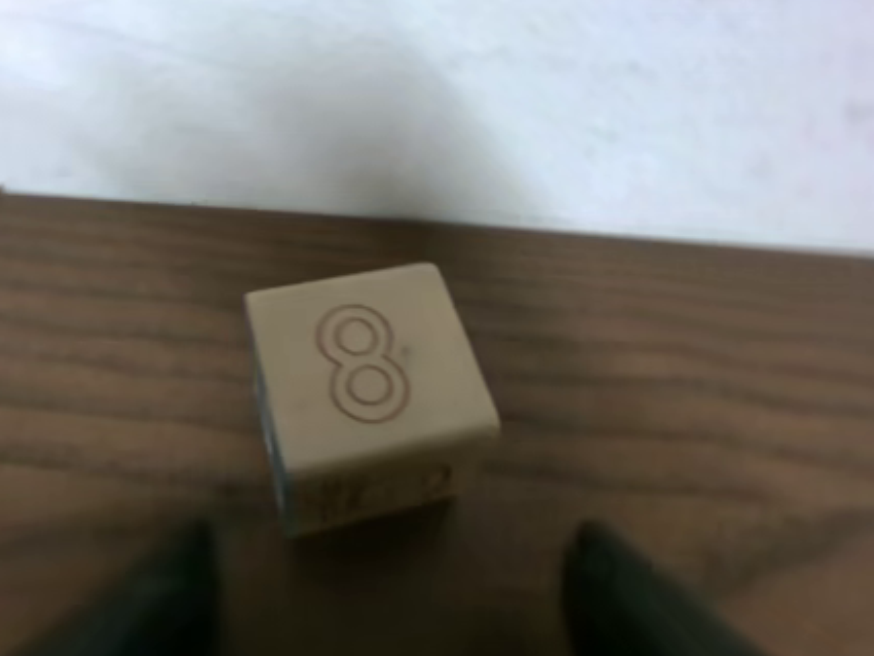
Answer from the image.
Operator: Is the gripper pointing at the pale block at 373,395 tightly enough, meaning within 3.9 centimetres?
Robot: Yes
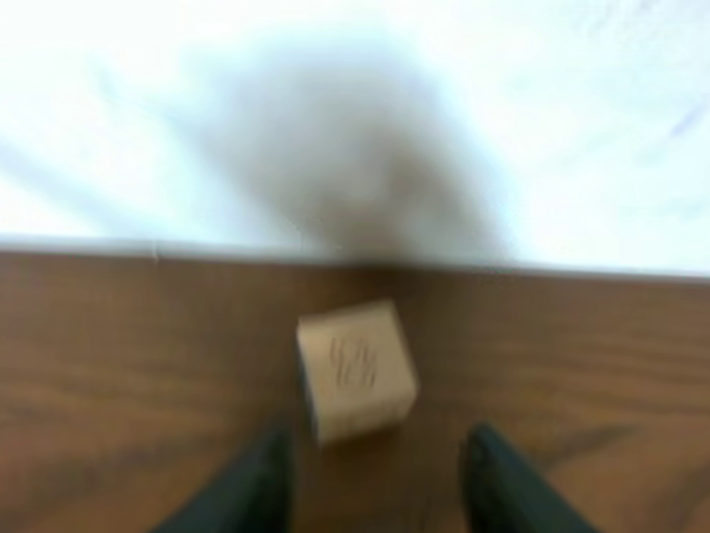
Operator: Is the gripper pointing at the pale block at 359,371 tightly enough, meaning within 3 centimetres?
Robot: Yes
